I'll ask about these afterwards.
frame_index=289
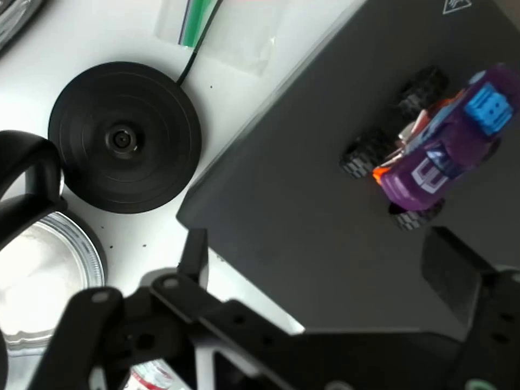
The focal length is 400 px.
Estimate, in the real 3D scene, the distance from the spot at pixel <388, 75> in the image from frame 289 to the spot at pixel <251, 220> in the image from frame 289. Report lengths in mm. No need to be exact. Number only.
107

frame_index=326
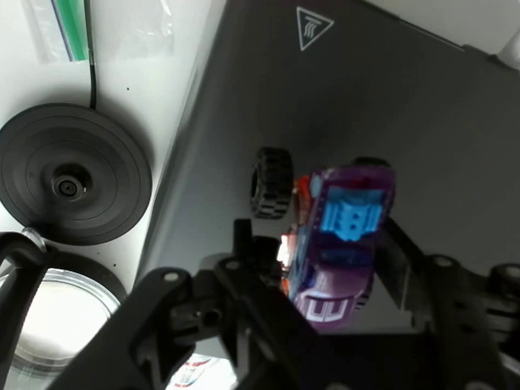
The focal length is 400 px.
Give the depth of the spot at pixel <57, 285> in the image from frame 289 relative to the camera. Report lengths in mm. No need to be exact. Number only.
377

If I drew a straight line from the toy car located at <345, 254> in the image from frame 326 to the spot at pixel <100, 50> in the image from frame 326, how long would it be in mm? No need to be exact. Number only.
295

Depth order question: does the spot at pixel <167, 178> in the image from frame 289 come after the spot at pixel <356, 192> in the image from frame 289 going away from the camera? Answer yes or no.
yes

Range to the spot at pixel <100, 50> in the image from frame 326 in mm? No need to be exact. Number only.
336

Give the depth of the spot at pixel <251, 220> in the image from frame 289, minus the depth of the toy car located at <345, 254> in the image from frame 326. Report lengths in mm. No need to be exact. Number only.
77

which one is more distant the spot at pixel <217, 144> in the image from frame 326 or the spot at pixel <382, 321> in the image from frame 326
spot at pixel <382, 321> in the image from frame 326

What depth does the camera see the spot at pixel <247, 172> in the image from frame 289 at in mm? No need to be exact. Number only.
216

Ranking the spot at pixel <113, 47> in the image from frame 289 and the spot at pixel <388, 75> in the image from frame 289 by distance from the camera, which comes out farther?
spot at pixel <113, 47> in the image from frame 289

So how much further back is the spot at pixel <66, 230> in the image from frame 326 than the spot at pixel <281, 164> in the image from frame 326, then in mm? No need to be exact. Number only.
223

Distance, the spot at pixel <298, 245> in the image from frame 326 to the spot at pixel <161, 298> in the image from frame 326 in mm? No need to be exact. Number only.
66

